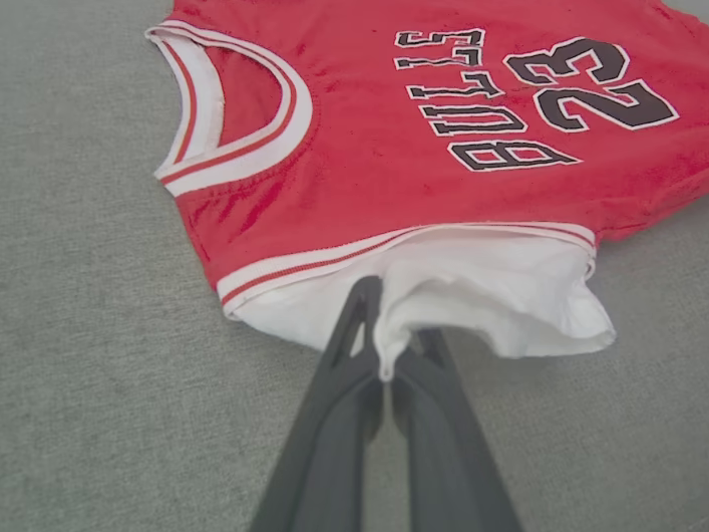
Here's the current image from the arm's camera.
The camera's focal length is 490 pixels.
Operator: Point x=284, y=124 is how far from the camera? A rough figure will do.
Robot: 0.28 m.
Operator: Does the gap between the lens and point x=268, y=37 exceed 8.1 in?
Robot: Yep.
